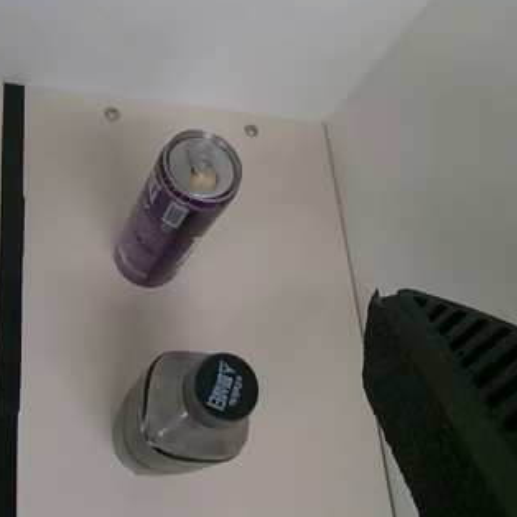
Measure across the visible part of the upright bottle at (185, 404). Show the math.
Real size ≈ 7.5 cm
Endpoints: (185, 351), (185, 471)
Size in the image = 471 − 351 = 120 px
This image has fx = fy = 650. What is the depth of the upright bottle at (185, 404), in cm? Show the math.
Distance = focal length × real size ÷ size in the image = 650 × 7.5 ÷ 120 = 40.6 cm
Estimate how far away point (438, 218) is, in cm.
51.3
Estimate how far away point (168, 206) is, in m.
0.430
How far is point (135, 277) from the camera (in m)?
0.533
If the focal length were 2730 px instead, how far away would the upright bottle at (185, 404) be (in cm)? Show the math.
Distance = focal length × real size ÷ size in the image = 2730 × 7.5 ÷ 120 = 170.6 cm
